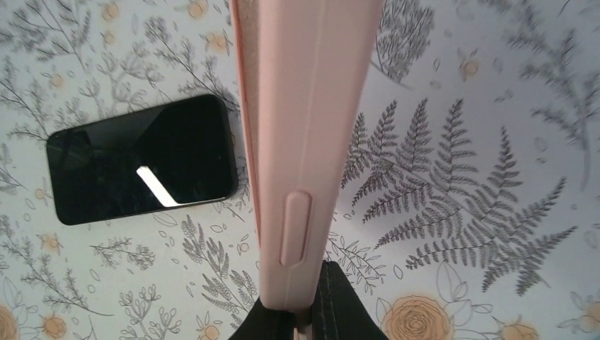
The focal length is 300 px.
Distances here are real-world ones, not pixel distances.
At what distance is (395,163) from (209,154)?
4.70 inches

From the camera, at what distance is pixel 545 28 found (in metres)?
0.168

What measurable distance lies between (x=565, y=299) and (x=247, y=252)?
19.0 cm

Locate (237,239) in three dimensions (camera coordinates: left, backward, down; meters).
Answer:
(0.043, -0.207, 0.045)

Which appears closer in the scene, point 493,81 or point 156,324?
point 493,81

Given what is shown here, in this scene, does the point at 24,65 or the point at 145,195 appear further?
the point at 24,65

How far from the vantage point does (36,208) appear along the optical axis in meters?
0.237

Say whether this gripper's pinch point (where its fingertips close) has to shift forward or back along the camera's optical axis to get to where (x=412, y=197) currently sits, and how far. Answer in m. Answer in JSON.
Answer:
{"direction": "forward", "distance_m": 0.089}

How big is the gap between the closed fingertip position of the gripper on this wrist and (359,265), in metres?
0.106

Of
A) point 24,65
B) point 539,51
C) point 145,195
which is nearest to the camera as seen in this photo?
point 539,51

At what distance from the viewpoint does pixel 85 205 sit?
22.1 cm

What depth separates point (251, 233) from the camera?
204 millimetres

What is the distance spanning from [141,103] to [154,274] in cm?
12.4

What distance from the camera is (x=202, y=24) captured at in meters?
0.206

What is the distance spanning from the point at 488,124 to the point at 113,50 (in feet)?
0.843

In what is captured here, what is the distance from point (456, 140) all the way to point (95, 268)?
0.884 feet

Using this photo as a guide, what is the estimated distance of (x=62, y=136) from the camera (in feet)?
0.733

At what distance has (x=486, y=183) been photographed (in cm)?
17.7

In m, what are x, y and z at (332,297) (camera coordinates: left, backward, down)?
(-0.007, -0.069, 0.028)

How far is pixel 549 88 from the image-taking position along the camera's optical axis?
169 millimetres

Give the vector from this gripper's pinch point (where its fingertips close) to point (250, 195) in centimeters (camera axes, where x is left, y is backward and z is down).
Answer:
(3.6, -10.8, -1.9)

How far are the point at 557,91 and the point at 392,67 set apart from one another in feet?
0.300

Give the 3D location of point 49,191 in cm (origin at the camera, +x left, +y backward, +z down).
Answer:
(19.6, -23.4, 1.5)

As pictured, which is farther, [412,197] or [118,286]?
[118,286]

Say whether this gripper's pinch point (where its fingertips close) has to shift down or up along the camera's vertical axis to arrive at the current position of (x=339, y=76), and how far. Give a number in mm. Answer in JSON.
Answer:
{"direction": "up", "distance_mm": 47}

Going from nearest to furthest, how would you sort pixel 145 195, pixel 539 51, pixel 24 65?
pixel 539 51 → pixel 145 195 → pixel 24 65

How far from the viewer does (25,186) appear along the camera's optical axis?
238 mm
